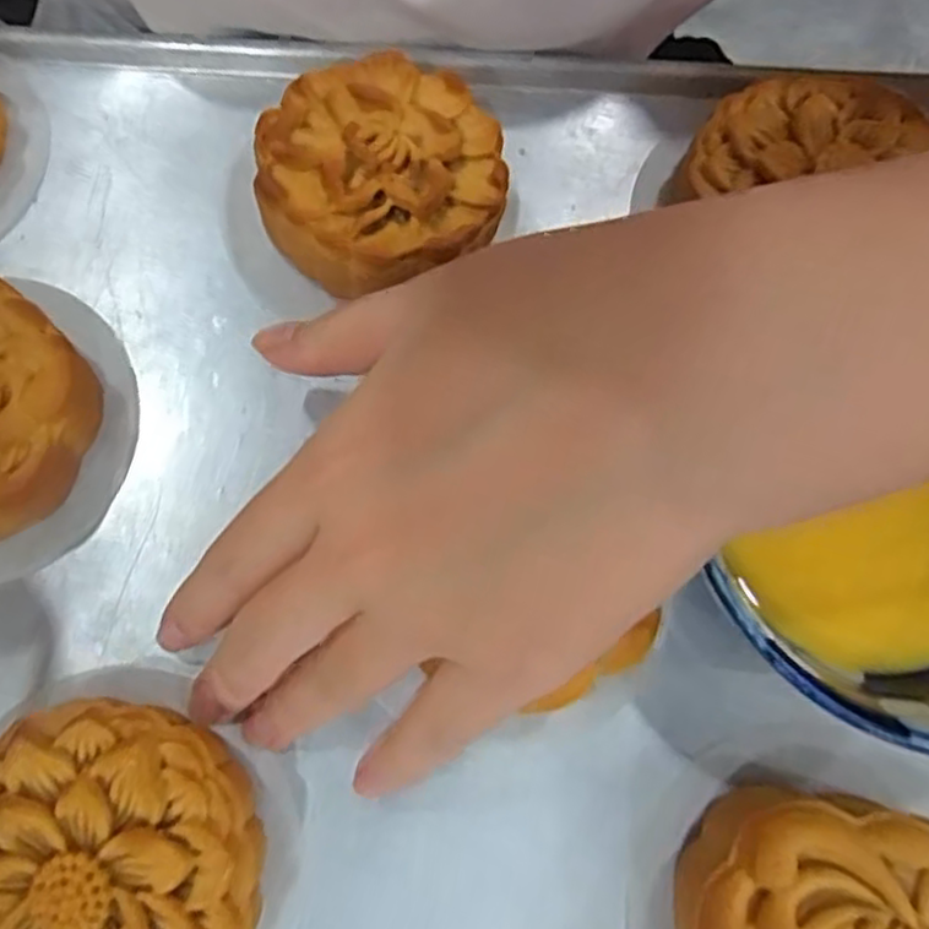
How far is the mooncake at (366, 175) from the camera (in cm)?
26.1
